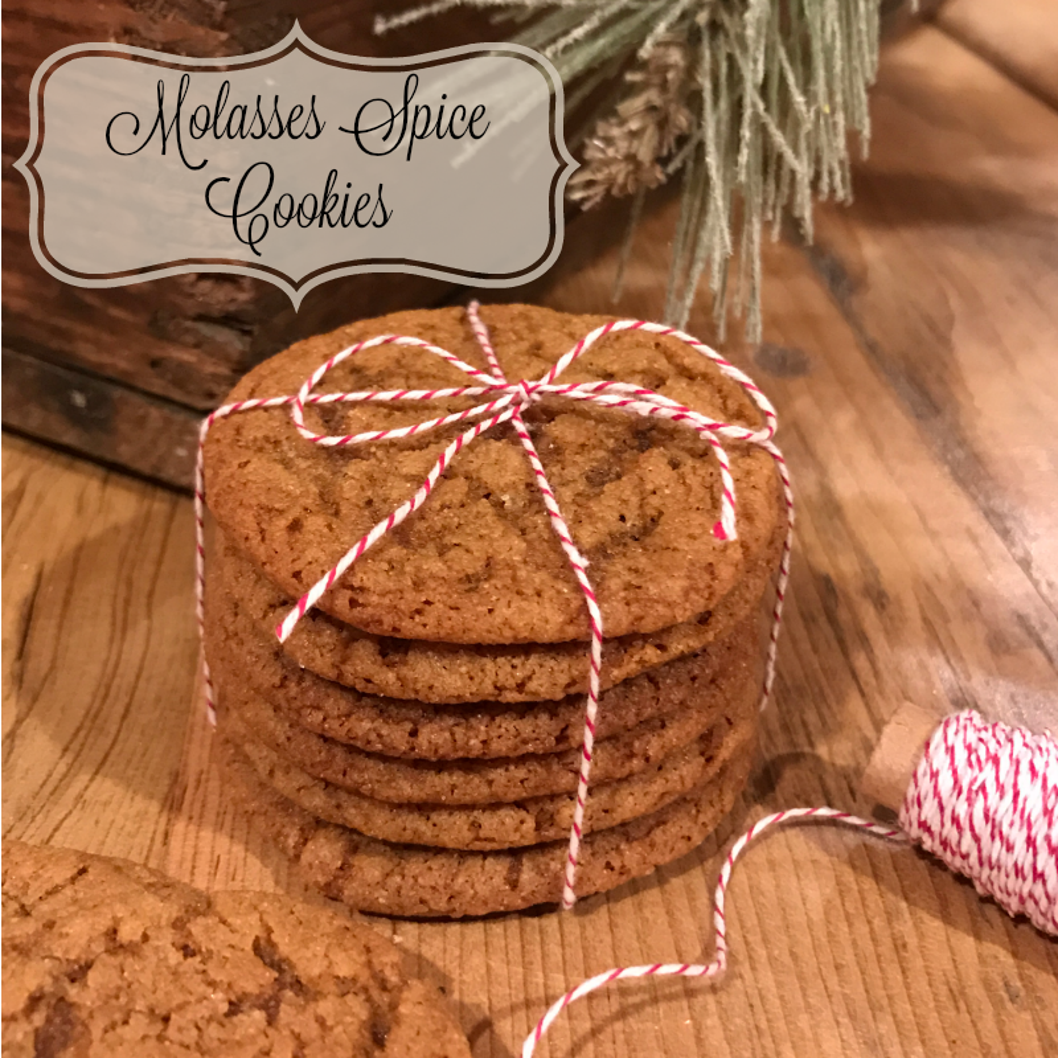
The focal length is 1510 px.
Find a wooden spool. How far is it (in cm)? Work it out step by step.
Location: (898, 755)
Opposite edges: (877, 803), (919, 706)
Size in the image = √((919 - 877)² + (803 - 706)²) = 106 px
Physical size ≈ 1.5 cm
Distance = focal length × physical size / size in the image = 1510 × 1.5 / 106 = 21.4 cm
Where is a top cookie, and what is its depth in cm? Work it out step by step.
Location: (492, 484)
Opposite edges: (206, 472), (778, 500)
Size in the image = √((778 - 206)² + (500 - 472)²) = 573 px
Physical size ≈ 7.4 cm
Distance = focal length × physical size / size in the image = 1510 × 7.4 / 573 = 19.5 cm
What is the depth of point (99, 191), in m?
0.24
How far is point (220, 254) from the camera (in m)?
0.24
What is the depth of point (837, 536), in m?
0.26
